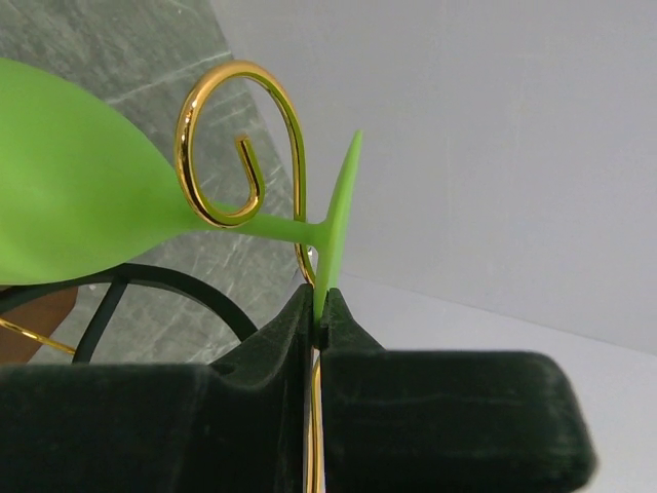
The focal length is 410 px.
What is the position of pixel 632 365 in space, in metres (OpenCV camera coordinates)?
(0.366, 0.150, 0.492)

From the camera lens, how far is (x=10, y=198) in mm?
116

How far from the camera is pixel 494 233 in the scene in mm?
470

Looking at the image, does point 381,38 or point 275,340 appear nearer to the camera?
point 275,340

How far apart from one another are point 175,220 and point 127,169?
0.022 m

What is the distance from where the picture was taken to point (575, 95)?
314 millimetres

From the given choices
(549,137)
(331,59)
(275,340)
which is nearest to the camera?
(275,340)

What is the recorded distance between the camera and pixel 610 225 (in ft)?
1.280

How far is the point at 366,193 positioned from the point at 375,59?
18.4 centimetres

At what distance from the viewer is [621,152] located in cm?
33.3

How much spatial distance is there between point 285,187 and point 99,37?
295 millimetres

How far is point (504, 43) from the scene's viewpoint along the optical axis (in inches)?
12.14

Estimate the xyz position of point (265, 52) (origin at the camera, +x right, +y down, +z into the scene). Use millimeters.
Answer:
(-74, -198, 416)

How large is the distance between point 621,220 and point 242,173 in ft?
1.325

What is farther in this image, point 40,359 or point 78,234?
point 40,359

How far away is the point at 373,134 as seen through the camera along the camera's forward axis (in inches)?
17.28

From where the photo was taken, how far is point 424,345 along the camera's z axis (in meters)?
0.574

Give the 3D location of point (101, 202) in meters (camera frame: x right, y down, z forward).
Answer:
(-0.074, -0.013, 0.126)

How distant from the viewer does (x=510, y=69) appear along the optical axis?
322mm

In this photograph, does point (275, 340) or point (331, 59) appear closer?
point (275, 340)

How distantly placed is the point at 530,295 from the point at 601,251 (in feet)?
0.390

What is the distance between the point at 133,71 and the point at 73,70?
0.168 feet

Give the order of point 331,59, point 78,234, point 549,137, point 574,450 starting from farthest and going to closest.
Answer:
point 331,59
point 549,137
point 78,234
point 574,450
